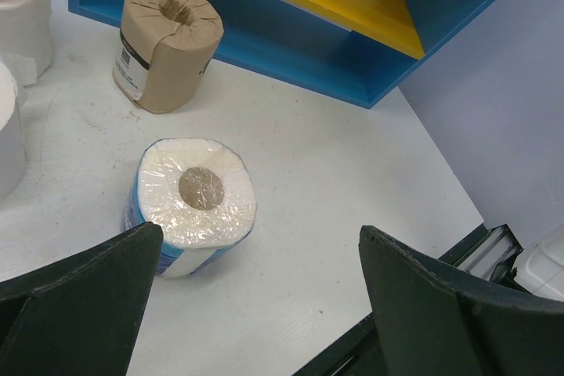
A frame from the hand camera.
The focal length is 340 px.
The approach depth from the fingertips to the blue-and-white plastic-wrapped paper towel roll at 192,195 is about ninety-three millimetres.
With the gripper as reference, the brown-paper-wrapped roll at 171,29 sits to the left.
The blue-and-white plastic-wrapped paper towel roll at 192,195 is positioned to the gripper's left.
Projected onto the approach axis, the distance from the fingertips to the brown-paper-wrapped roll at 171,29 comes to two hundred sixty-five millimetres.
